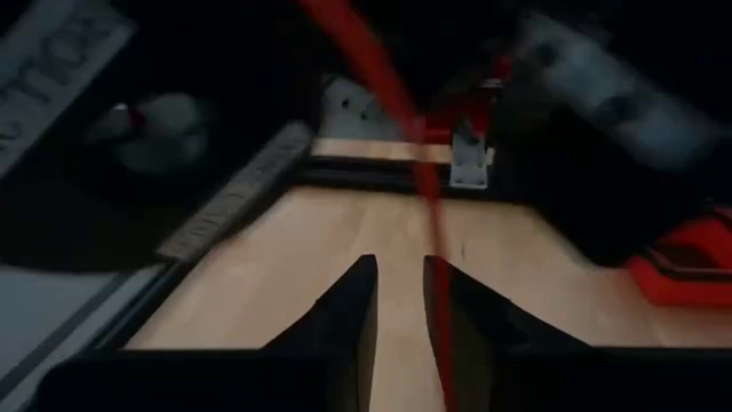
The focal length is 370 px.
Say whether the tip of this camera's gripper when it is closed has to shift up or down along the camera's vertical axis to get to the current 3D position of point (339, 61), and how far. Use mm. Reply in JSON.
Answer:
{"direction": "up", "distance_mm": 49}

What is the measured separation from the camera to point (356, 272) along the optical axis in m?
0.092

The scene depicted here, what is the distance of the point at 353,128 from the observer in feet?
9.325

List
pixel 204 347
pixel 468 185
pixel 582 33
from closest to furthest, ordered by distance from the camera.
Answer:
pixel 582 33, pixel 204 347, pixel 468 185

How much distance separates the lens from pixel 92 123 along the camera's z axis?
0.054 m

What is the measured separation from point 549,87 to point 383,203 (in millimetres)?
445

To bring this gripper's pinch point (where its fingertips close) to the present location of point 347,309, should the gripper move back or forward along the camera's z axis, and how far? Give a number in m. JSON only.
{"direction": "back", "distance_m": 0.038}

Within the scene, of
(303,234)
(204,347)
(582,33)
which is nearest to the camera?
(582,33)

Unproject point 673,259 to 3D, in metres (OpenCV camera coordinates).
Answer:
(0.334, 0.055, 0.401)

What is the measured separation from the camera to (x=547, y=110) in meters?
0.092

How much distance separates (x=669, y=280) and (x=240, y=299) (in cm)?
41.3

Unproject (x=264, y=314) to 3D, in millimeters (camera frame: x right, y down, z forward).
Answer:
(-103, 104, 367)

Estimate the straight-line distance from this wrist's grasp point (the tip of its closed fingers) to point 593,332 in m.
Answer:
0.314

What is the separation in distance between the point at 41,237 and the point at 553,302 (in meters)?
0.399

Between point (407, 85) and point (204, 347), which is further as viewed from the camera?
point (204, 347)

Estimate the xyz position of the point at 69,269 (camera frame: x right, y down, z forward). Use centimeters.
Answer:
(-5.8, 1.2, 7.1)

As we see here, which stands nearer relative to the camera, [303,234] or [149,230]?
[149,230]

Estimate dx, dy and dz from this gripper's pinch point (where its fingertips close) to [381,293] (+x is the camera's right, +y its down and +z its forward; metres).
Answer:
(0.004, 0.069, 0.277)

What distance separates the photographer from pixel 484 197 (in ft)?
1.710

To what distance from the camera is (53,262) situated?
0.068m

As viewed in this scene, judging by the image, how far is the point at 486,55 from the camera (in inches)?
3.70

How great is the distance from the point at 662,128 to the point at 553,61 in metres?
0.028

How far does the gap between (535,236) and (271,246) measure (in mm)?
328

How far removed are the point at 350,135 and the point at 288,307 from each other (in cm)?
244.6

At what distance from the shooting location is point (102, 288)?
148.5 cm

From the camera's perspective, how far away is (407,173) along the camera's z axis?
573mm
